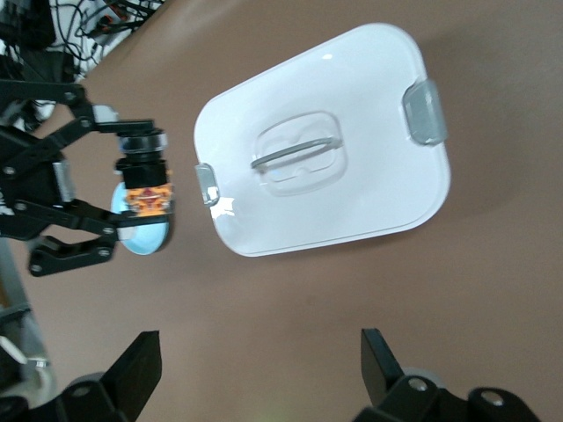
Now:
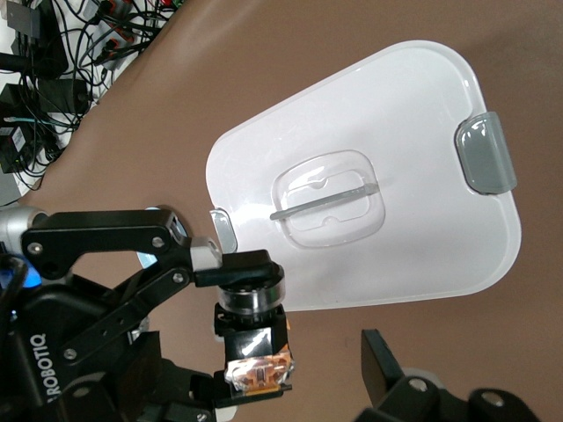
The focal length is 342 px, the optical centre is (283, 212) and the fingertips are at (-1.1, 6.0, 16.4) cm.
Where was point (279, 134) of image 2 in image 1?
[263, 97]
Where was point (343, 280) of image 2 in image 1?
[308, 224]
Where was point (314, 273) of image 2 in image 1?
[285, 219]
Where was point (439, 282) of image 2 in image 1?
[385, 220]
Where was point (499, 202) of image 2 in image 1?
[434, 151]
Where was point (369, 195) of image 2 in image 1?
[335, 149]
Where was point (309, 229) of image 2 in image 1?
[283, 179]
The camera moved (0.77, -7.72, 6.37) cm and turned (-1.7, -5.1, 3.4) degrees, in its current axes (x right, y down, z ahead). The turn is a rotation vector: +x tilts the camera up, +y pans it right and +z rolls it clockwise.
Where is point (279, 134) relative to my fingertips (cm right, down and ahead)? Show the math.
In image 1: (263, 97)
Lens distortion: small
With the camera's turn undone = (263, 97) rotated by (1.7, 5.1, -3.4) degrees = (286, 86)
Disparity in y = 86 - 134 = -48 px
Pixels from centre = 86 - 212 = -126 px
Depth = (focal length * move down - pixels from centre * move ahead) / disparity = (342 * (-7.72) - (-126) * 6.37) / (-48) = (-2640.24 - (-802.62)) / (-48) = -1837.62 / (-48) = 38.3 cm
Right of the camera = (x - centre x) * depth / focal length = (279 - 283) * 38.3 / 342 = -0.4 cm
Down from the camera = (y - centre y) * depth / focal length = (134 - 212) * 38.3 / 342 = -8.7 cm
Offset = (right, down, depth) - fingertips = (-0.4, -8.7, 38.3) - (-1.1, 6.0, 16.4) = (0.7, -14.7, 21.9) cm
Is that point where the fingertips would close? no
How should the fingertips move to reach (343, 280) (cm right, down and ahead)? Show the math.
In image 1: (308, 224)
Lens distortion: small
With the camera's turn undone = (308, 224) rotated by (1.7, 5.1, -3.4) degrees = (339, 211)
Disparity in y = 211 - 280 = -69 px
Pixels from centre = 211 - 212 = -1 px
Depth = (focal length * move down - pixels from centre * move ahead) / disparity = (342 * (-7.72) - (-1) * 6.37) / (-69) = (-2640.24 - (-6.37)) / (-69) = -2633.87 / (-69) = 38.2 cm
Right of the camera = (x - centre x) * depth / focal length = (343 - 283) * 38.2 / 342 = 6.7 cm
Down from the camera = (y - centre y) * depth / focal length = (280 - 212) * 38.2 / 342 = 7.6 cm
Offset = (right, down, depth) - fingertips = (6.7, 7.6, 38.2) - (-1.1, 6.0, 16.4) = (7.8, 1.6, 21.8) cm
Is that point where the fingertips would close? no
